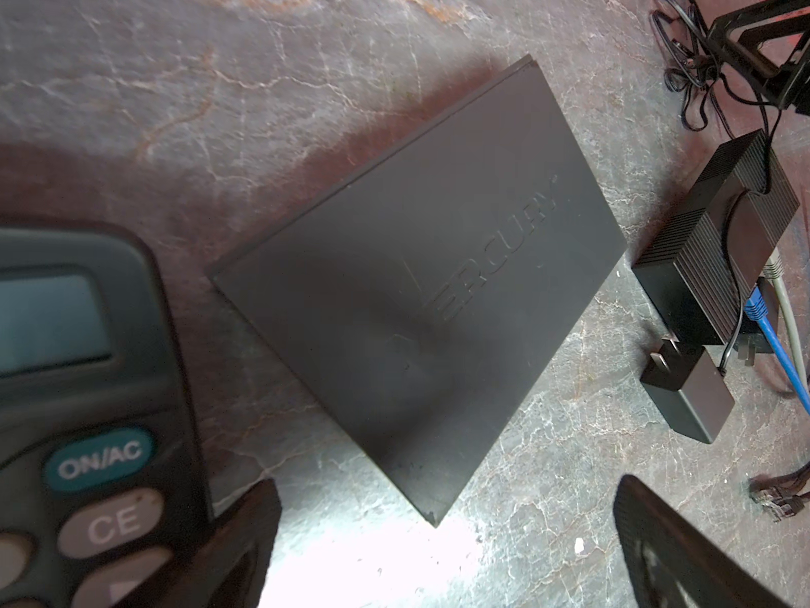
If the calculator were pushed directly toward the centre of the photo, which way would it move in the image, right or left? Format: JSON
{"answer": "right"}

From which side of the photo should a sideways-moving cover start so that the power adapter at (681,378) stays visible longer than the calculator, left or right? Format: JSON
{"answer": "left"}

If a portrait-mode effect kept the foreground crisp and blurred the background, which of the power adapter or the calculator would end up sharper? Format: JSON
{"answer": "the calculator"}

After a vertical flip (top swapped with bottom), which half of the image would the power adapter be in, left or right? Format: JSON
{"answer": "right"}

